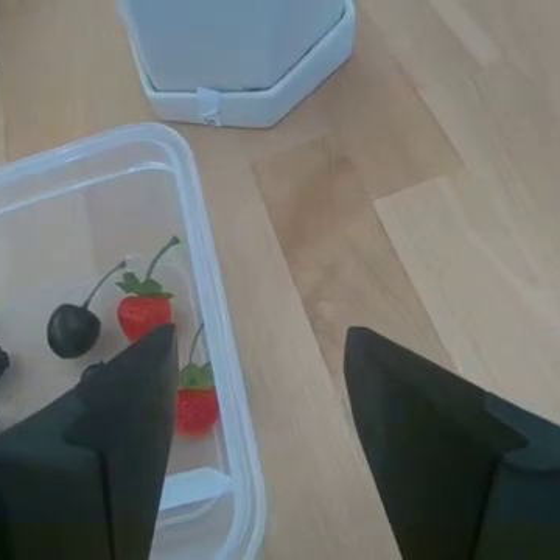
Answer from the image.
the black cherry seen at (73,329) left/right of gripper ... Left.
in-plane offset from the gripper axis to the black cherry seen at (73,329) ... 2.8 in to the left and 1.7 in down.
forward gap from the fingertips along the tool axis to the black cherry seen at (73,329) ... 4.2 in.
